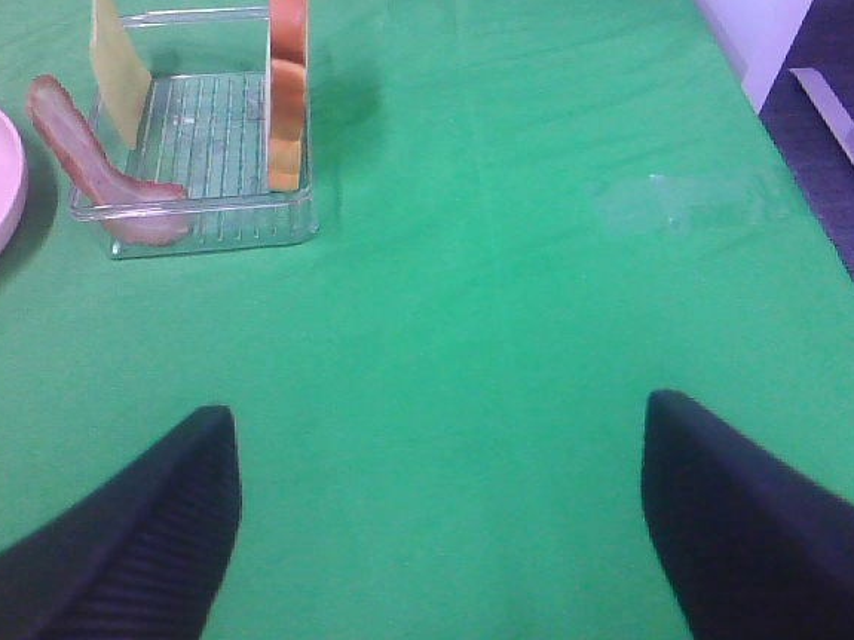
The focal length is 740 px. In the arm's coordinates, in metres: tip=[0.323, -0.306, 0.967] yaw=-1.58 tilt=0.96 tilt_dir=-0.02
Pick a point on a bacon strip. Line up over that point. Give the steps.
Bacon strip: at (54, 113)
Spot straight below the gripper: below the picture
Gap right in the picture ≈ -0.193 m
Gap up in the picture ≈ 0.248 m
Picture right, in the arm's axes = (cos(yaw), sin(yaw)) = (cos(-1.58), sin(-1.58)) = (-0.009, -1.000)
Picture up, in the arm's axes = (-sin(yaw), cos(yaw)) = (1.000, -0.009)
Move = gap right * picture right + gap up * picture up = -0.193 * (-0.009, -1.000) + 0.248 * (1.000, -0.009) = (0.250, 0.191) m
Goal = tip + move = (0.323, -0.306) + (0.250, 0.191) = (0.573, -0.115) m
Length of the move = sqrt(0.250^2 + 0.191^2) = 0.315 m
Lined up to begin with (within 0.02 m)? 0.315 >= 0.02, so no
